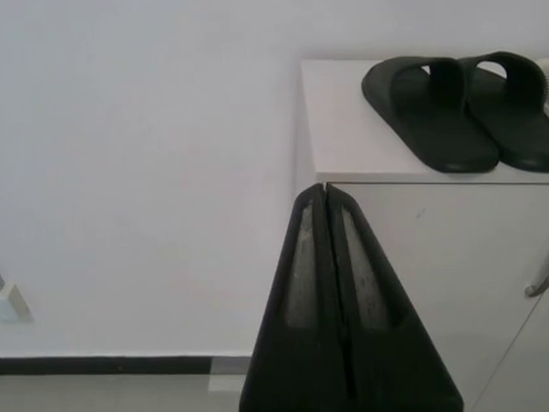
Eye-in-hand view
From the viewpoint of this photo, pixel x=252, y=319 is 82.7 centimeters away.
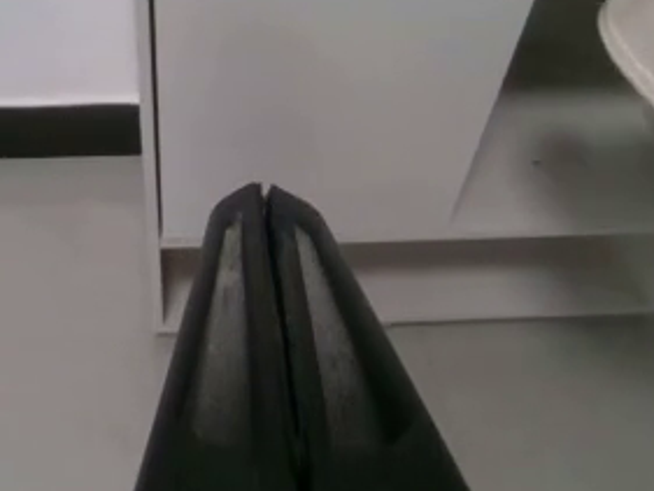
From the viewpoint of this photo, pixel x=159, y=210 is 54.6 centimeters away.
